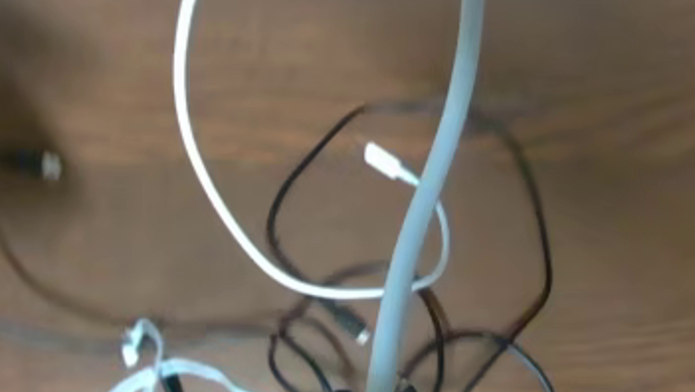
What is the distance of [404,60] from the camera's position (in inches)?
19.48

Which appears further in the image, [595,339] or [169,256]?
[169,256]

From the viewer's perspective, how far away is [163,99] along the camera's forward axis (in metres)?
0.495

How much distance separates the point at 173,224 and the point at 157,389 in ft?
0.378

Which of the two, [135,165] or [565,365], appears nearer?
[565,365]

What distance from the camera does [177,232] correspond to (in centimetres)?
46.6

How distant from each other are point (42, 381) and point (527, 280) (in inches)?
13.52

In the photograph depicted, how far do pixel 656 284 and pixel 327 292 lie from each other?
0.229 m

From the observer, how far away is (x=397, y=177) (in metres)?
0.469

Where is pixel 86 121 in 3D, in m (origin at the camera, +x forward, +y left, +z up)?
(0.493, 0.198, 0.056)

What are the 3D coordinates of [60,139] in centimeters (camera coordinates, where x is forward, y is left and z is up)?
(48.9, 21.7, 4.2)

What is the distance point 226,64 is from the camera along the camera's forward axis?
1.642 feet

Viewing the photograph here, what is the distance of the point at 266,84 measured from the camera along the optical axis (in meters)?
0.494

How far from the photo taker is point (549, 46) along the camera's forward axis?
49.2cm

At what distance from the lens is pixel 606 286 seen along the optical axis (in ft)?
1.446

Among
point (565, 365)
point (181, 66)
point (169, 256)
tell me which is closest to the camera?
point (565, 365)

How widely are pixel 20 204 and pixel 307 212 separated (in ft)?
0.700

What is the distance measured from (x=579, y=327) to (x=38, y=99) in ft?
1.425

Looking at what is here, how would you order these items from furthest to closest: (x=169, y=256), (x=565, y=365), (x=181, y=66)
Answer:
(x=181, y=66)
(x=169, y=256)
(x=565, y=365)

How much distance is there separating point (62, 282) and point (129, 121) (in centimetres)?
12.8

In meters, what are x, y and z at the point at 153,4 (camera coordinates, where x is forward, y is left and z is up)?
(0.518, 0.154, 0.152)

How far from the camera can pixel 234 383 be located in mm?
435

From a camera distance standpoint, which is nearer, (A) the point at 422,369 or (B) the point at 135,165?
(A) the point at 422,369
